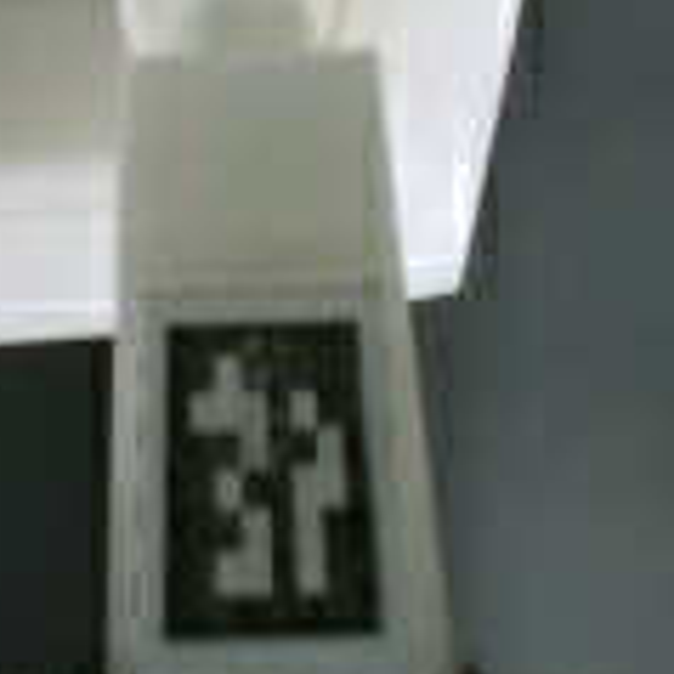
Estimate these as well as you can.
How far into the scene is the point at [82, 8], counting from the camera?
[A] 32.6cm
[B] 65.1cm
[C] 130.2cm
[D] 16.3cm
D
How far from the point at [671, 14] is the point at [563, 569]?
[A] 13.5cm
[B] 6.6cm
A
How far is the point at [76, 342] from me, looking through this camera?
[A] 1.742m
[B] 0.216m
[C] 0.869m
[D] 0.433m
B
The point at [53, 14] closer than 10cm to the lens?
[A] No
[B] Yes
A
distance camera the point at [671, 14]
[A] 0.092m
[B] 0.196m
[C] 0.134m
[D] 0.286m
B
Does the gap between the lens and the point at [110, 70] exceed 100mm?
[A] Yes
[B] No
A
